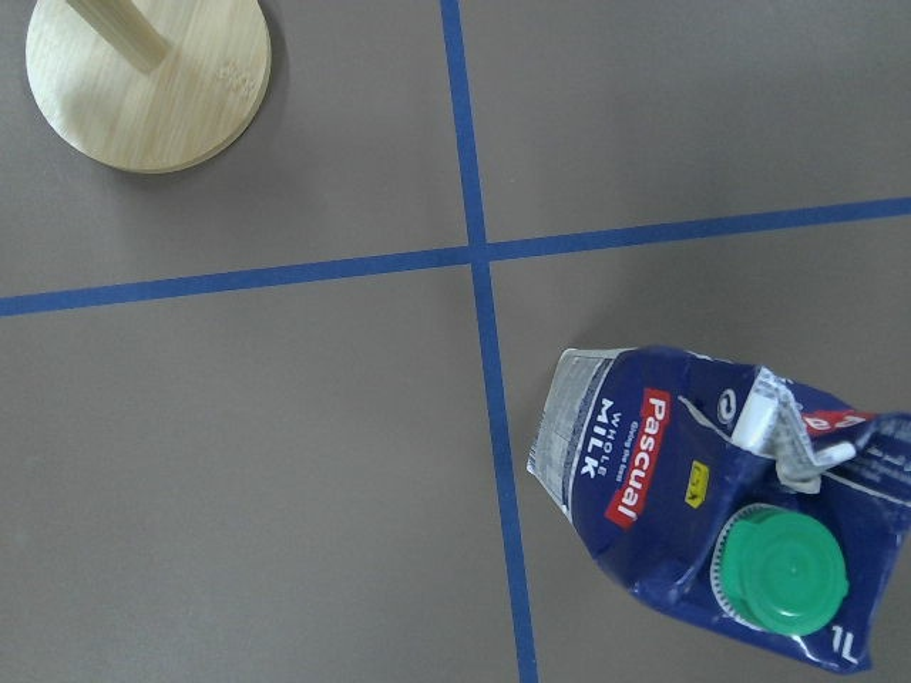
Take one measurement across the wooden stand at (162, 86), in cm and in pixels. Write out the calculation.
Real size: about 12.3 cm
Edges: (32, 86), (266, 86)
Size in pixels = 266 - 32 = 234 px
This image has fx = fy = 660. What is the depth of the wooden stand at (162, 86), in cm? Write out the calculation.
Depth = focal length * real size / size in pixels = 660 * 12.3 / 234 = 34.7 cm
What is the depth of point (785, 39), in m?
0.371
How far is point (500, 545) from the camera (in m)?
0.360
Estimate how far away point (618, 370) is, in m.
0.245
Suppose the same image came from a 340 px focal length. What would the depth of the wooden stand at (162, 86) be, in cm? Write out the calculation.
Depth = focal length * real size / size in pixels = 340 * 12.3 / 234 = 17.9 cm
